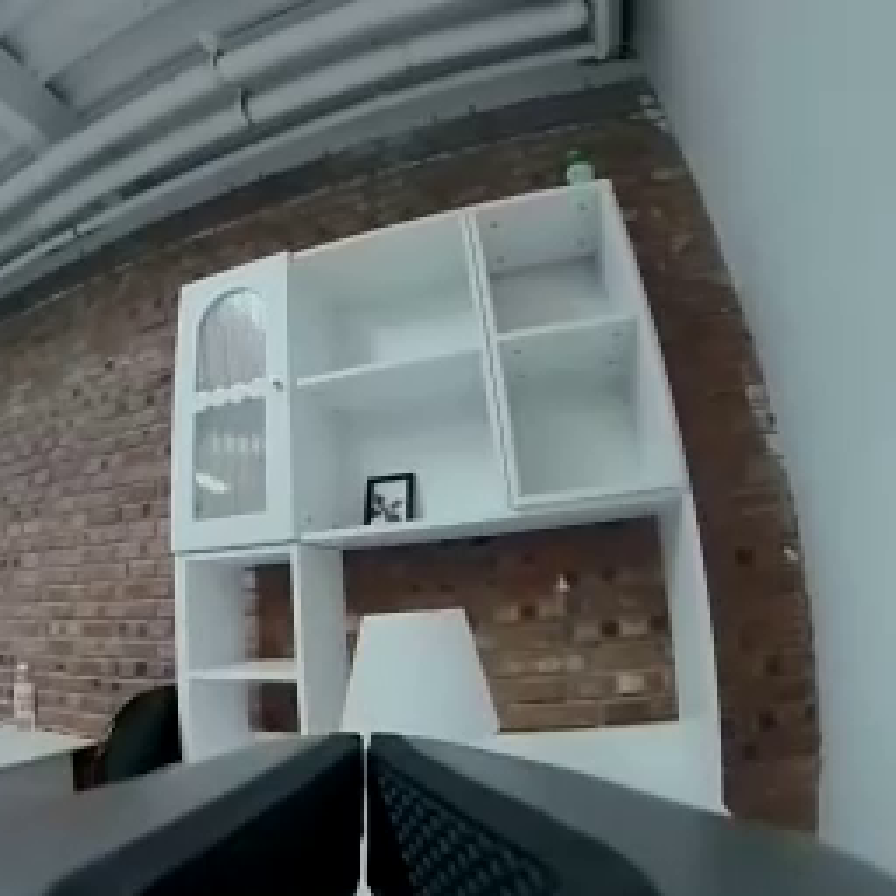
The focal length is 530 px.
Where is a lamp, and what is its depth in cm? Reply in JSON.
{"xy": [421, 684], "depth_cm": 65.6}
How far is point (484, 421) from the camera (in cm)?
116.3
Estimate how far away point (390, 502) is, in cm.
117.7
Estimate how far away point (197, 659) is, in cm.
105.0
